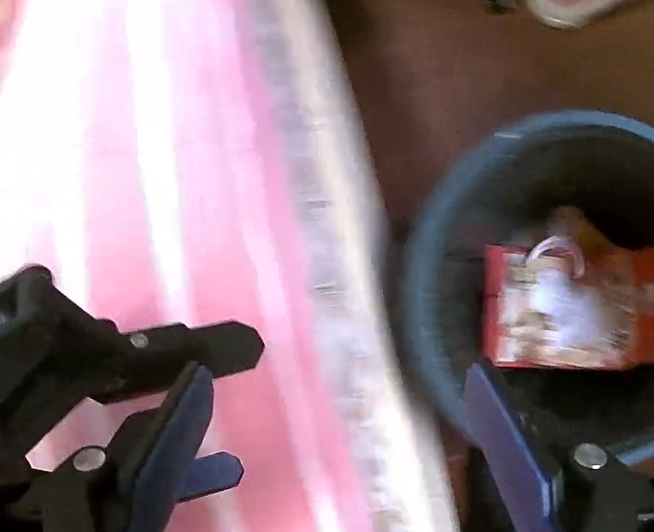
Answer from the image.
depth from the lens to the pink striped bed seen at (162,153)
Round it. About 29 centimetres
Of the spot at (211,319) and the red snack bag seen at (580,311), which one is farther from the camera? The red snack bag seen at (580,311)
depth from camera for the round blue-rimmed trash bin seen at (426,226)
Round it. About 36 centimetres
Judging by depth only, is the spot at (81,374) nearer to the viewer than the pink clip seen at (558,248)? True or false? True
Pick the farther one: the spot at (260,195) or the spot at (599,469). The spot at (260,195)
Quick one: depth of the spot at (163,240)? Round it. About 28 centimetres
